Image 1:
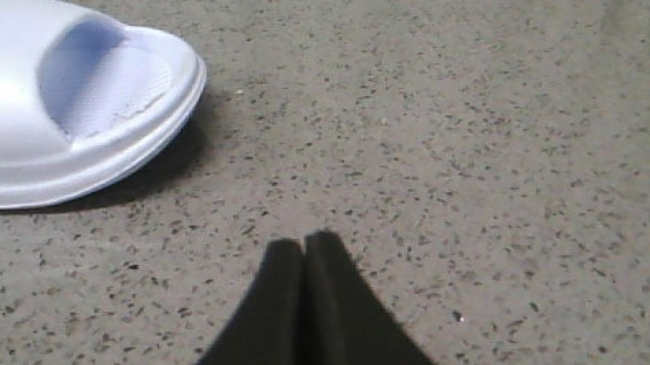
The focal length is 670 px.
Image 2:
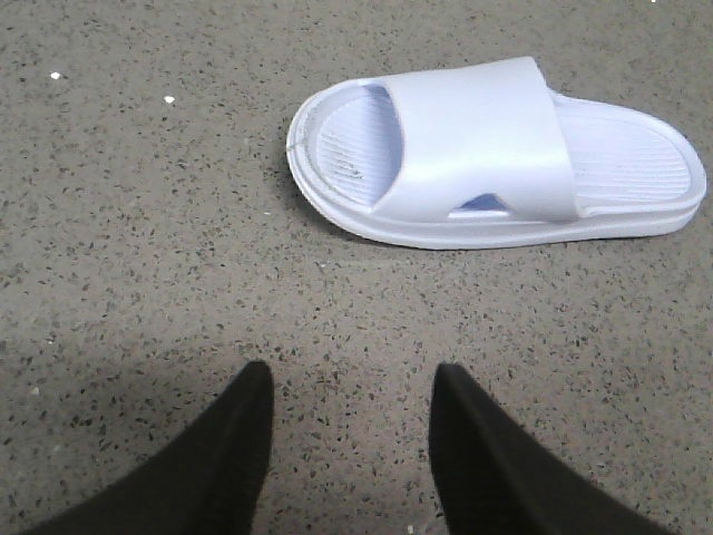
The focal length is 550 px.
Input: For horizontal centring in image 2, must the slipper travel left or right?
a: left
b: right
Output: a
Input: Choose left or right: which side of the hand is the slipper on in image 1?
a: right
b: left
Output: b
